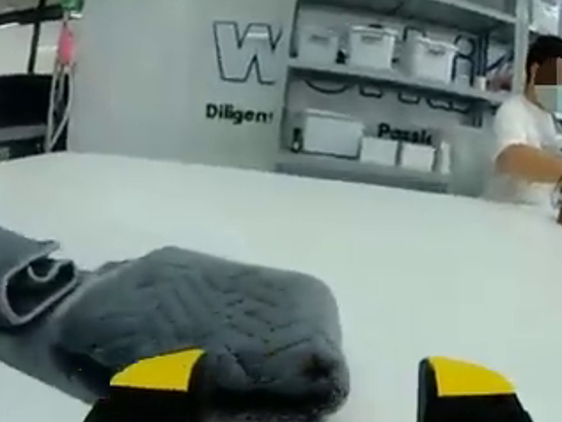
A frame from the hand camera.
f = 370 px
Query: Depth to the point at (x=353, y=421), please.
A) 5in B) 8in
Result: B
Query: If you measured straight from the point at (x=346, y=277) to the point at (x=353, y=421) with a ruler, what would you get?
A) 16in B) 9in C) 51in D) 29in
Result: B
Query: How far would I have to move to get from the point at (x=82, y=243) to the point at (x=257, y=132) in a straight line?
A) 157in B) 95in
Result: B
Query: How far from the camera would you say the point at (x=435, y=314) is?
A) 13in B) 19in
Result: A
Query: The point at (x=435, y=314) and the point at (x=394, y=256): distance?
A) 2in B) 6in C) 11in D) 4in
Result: B
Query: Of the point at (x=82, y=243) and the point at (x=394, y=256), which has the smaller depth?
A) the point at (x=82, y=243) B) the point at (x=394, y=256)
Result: A
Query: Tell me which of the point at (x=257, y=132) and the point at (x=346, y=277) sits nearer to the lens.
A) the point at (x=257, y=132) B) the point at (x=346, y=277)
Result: B
